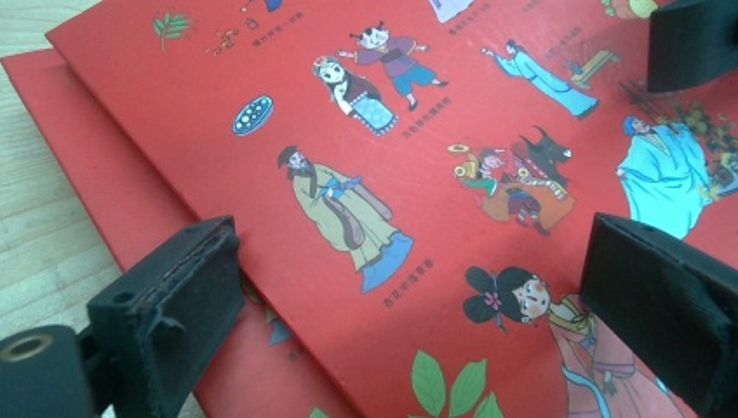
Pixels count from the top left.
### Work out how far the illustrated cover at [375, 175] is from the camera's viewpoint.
Approx. 9.8 centimetres

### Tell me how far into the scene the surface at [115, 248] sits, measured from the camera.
Approx. 9.0 centimetres

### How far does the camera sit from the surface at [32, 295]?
Approx. 10.6 centimetres

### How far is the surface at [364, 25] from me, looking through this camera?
Approx. 12.2 centimetres

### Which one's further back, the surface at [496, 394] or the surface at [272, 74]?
The surface at [272, 74]

